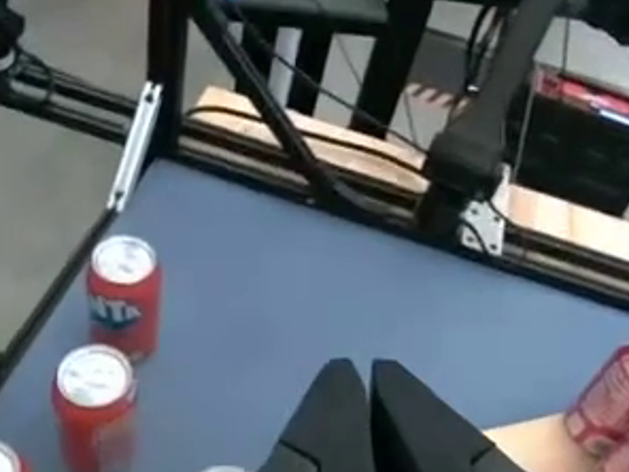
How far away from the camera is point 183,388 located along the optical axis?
2.113 feet

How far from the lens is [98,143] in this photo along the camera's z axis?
207.2 cm

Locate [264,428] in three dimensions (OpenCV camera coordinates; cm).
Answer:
(-4.7, 17.9, 63.1)

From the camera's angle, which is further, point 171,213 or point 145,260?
point 171,213

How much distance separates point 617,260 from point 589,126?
1231 millimetres

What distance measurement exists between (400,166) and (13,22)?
1.666ft

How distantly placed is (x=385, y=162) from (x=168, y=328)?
0.39 metres

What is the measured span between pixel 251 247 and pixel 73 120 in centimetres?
29.3

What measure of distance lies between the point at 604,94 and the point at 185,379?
180.4 centimetres

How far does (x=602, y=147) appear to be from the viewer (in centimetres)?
204.8

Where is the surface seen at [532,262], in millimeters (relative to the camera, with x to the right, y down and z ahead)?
(270, 34, 857)

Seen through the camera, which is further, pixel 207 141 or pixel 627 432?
pixel 207 141

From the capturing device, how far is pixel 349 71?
2.37 m

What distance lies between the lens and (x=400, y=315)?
763mm

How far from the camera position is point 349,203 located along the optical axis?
2.761 ft

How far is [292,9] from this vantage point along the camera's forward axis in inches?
41.71

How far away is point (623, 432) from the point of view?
0.59 m

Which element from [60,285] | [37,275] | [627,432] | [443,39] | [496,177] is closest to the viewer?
[627,432]

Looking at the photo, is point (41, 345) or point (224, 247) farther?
point (224, 247)

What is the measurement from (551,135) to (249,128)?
141.0 cm

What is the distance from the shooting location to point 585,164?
210.4 cm

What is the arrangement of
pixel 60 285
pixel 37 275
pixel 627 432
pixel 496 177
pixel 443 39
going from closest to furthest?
pixel 627 432 < pixel 60 285 < pixel 496 177 < pixel 37 275 < pixel 443 39

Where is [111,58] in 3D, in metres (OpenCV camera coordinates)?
(-0.690, -0.599, 2.348)
